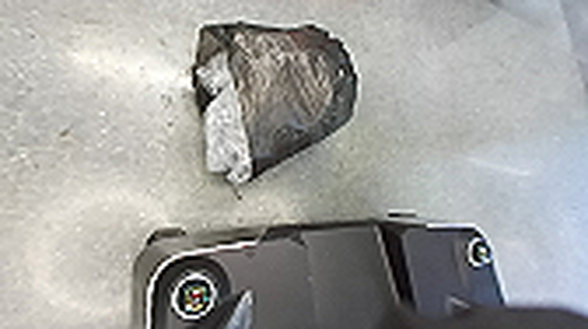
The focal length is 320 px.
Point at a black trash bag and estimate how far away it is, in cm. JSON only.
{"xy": [278, 78], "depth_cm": 58.7}
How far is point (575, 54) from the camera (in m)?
1.63
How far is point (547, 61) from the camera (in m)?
1.50
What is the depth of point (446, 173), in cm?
107.9
